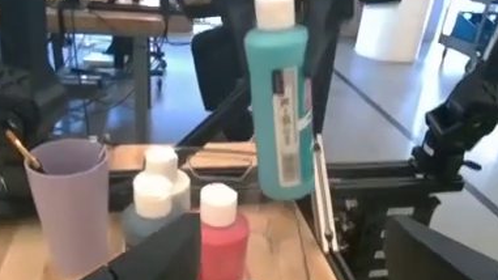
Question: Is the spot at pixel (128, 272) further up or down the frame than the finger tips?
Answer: Down

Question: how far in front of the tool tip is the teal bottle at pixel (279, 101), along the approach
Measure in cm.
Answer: 19.7

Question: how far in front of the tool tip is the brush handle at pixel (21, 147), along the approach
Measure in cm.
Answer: 32.4

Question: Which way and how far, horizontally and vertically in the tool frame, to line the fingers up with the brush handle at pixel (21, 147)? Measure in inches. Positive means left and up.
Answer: [+10.2, -3.4]

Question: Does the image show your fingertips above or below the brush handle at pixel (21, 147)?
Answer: Below

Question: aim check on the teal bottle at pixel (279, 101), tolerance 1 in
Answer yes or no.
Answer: Yes

